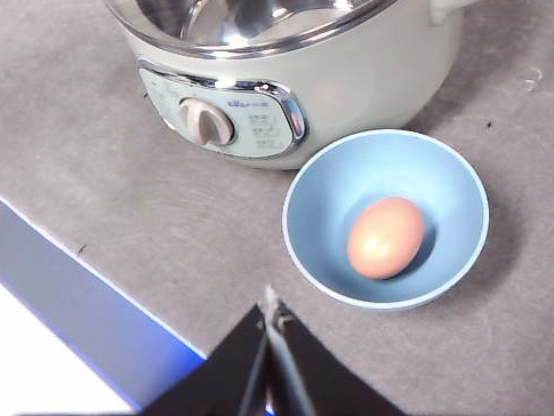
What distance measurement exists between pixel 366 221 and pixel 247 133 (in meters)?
0.096

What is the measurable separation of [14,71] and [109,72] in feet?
0.377

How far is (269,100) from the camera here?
30.9 centimetres

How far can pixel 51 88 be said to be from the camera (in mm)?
515

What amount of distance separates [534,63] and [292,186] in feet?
0.734

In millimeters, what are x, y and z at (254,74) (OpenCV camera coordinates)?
(-13, -77, 300)

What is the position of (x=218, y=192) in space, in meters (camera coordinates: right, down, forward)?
(-0.047, -0.012, 0.412)

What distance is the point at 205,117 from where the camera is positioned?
13.00 inches

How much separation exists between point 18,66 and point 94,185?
200 millimetres

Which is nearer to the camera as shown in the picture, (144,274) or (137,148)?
(144,274)

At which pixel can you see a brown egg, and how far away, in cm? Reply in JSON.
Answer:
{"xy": [386, 236], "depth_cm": 32.0}

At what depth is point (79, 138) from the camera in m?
0.474

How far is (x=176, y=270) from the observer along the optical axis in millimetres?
385

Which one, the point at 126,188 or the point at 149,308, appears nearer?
the point at 149,308

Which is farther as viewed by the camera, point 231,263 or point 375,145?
point 231,263

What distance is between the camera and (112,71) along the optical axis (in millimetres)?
508

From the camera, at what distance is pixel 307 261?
0.323 metres

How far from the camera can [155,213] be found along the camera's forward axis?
41.5cm
